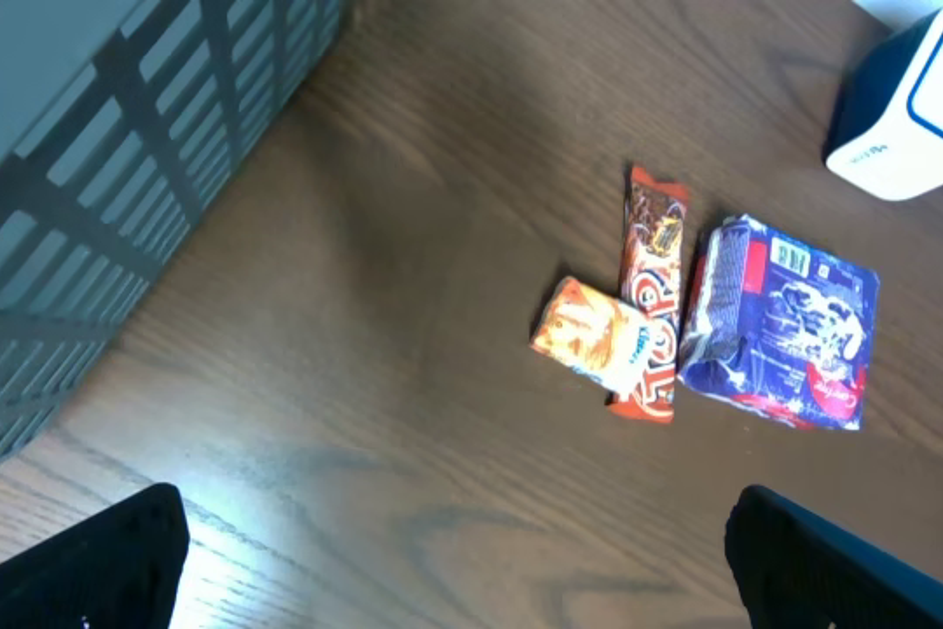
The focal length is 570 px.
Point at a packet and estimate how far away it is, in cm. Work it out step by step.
Position in the image: (653, 200)
Edges: (620, 292), (679, 296)
Span in pixels = √((679 − 620)² + (296 − 292)²) = 59 px
Actual span ≈ 4.2 cm
Depth = focal length × actual span ÷ span in pixels = 570 × 4.2 ÷ 59 = 40.6 cm
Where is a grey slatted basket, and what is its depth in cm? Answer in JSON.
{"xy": [18, 296], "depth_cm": 17.6}
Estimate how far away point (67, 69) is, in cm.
13.0
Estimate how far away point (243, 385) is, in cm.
34.3
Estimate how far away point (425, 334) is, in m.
0.38
